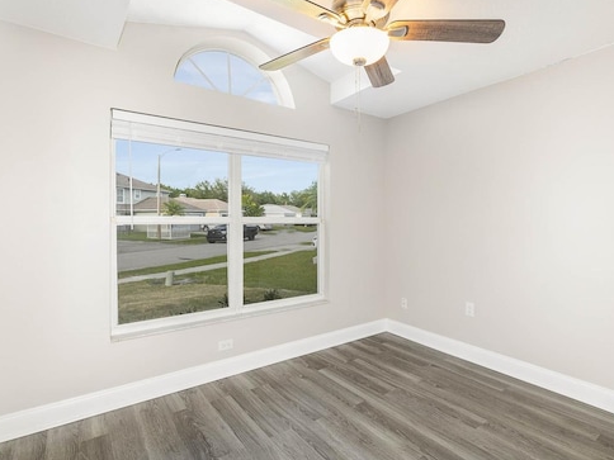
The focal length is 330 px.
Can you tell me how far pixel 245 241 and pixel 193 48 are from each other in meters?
1.66

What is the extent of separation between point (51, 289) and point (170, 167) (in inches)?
44.3

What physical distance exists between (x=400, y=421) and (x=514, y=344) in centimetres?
129

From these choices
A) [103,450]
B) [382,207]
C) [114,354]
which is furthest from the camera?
[382,207]

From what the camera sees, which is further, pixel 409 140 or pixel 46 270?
pixel 409 140

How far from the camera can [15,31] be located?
6.87 ft

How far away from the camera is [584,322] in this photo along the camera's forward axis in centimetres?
233

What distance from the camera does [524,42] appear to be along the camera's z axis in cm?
212

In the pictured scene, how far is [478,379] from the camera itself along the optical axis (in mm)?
2703

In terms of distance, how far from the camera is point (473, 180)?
9.86 feet

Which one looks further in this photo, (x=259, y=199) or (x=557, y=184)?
(x=259, y=199)

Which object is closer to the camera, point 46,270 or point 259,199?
point 46,270

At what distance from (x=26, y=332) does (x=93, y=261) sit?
0.53 m

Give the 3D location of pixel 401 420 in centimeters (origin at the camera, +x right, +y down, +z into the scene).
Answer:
(64, 126, 221)

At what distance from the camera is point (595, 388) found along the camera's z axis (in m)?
2.27

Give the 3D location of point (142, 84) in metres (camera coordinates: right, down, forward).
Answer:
(-1.18, -1.06, 2.48)

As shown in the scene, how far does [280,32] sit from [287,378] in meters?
2.85

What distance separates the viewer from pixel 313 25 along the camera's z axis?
203 centimetres

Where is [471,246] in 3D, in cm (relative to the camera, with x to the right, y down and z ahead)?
(155, 15, 304)

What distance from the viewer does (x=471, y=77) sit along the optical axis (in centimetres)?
269

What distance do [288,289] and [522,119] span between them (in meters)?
2.59

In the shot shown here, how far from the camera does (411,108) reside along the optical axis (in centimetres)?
348

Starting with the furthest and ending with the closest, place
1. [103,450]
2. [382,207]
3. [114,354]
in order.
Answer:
[382,207], [114,354], [103,450]
